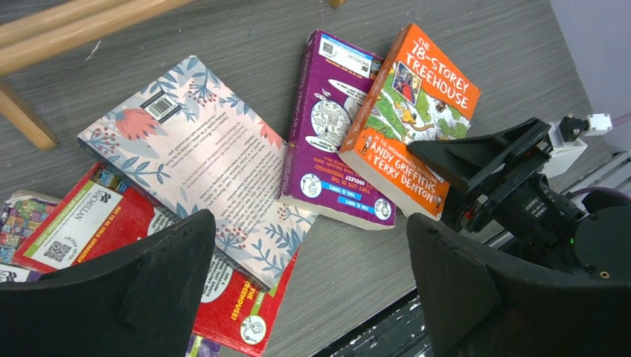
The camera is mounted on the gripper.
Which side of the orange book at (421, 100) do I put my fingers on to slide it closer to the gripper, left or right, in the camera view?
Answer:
right
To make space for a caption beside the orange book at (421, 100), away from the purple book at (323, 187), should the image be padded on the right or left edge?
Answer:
right
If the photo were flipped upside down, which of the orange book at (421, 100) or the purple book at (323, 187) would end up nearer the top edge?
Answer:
the purple book
